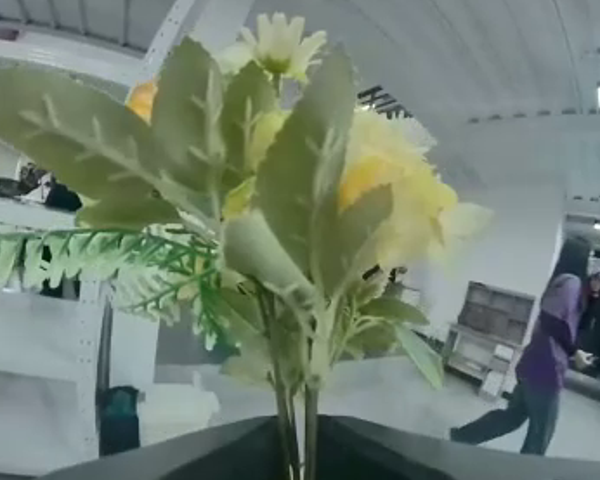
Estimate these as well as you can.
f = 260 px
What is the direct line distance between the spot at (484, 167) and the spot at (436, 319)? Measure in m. 2.155m
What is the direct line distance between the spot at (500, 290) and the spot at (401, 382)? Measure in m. 1.720m
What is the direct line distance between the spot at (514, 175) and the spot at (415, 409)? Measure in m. 3.109m
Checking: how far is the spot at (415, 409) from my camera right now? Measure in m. 1.862m
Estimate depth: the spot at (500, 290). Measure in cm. 273.4cm
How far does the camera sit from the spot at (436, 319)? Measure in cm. 329.3cm
